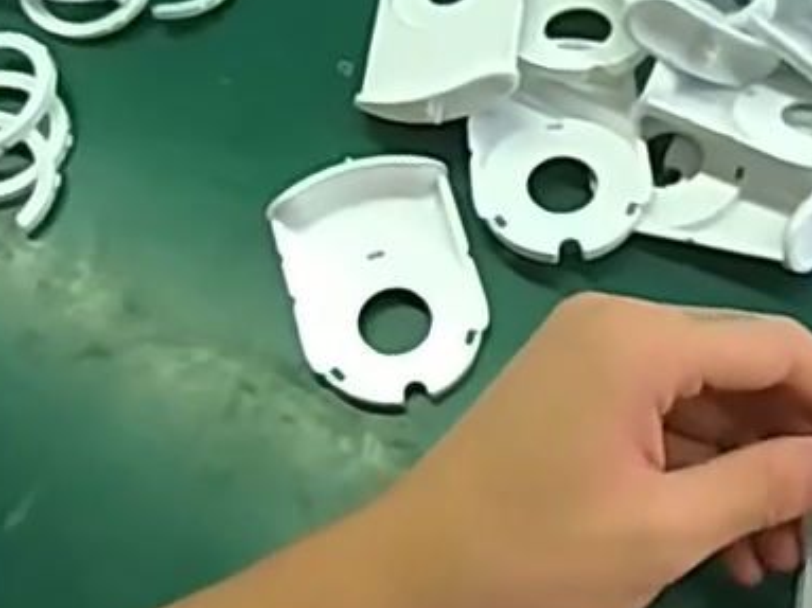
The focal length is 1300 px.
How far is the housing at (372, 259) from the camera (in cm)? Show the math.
Edges: (355, 159), (433, 398)
True size ≈ 8.0 cm
Apparent size = sqrt((433 - 355)^2 + (398 - 159)^2) = 251 px
Distance from the camera = focal length * true size / apparent size = 1300 * 8.0 / 251 = 41.4 cm
